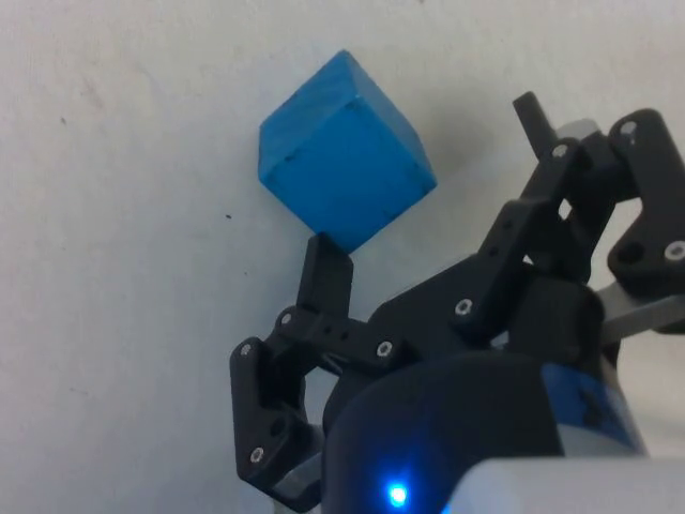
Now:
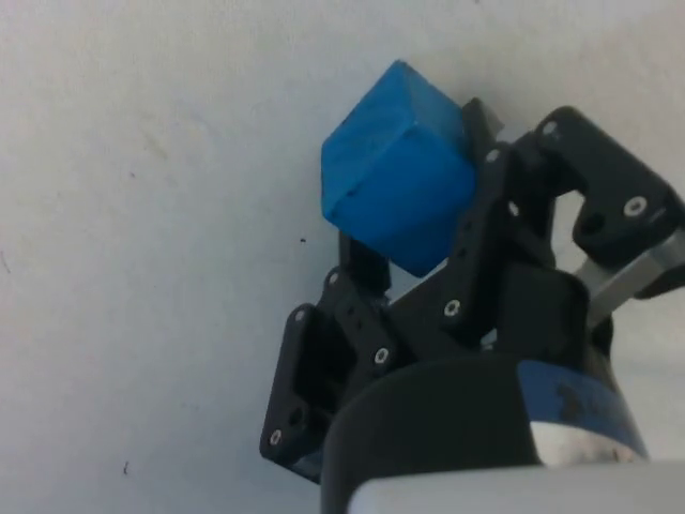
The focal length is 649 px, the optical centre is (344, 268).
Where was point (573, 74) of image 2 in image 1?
[496, 89]
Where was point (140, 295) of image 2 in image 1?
[46, 254]
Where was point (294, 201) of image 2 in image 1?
[225, 174]
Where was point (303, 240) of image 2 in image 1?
[228, 216]
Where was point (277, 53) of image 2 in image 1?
[232, 19]
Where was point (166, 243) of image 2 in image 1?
[85, 200]
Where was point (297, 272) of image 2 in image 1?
[216, 250]
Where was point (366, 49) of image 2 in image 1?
[316, 32]
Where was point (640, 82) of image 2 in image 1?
[551, 107]
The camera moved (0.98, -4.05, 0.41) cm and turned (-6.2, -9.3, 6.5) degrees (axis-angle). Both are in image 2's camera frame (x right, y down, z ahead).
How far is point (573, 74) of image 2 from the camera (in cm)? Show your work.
In image 1: (496, 89)
Lens distortion: small
With the camera's turn undone = (496, 89) rotated by (6.2, 9.3, -6.5) degrees = (593, -25)
Parallax in y = -25 - 74 = -99 px
Pixels from centre = -25 - 268 = -293 px
Depth = (focal length * move down - pixels from centre * move ahead) / parallax = (649 * (-4.05) - (-293) * 0.41) / (-99) = (-2628.45 - (-120.13)) / (-99) = -2508.32 / (-99) = 25.3 cm
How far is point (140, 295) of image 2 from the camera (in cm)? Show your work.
In image 1: (46, 254)
Lens distortion: small
With the camera's turn undone = (46, 254) rotated by (6.2, 9.3, -6.5) degrees = (161, 213)
Parallax in y = 213 - 295 = -82 px
Pixels from centre = 213 - 268 = -55 px
Depth = (focal length * move down - pixels from centre * move ahead) / parallax = (649 * (-4.05) - (-55) * 0.41) / (-82) = (-2628.45 - (-22.55)) / (-82) = -2605.9 / (-82) = 31.8 cm
